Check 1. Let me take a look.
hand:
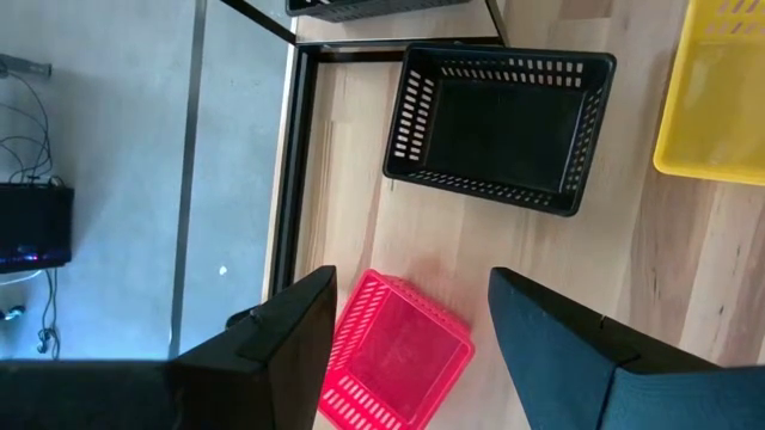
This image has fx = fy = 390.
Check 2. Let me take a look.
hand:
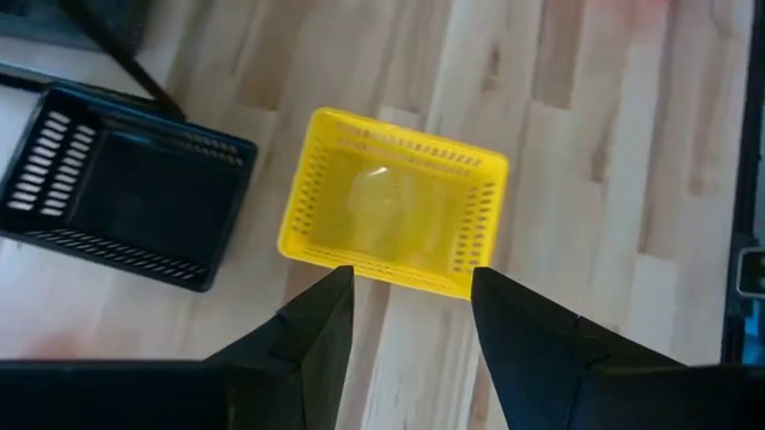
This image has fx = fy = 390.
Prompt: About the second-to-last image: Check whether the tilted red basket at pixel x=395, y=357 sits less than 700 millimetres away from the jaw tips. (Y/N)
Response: Y

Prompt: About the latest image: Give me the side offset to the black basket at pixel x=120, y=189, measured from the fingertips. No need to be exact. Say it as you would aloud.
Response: two hundred thirty millimetres to the left

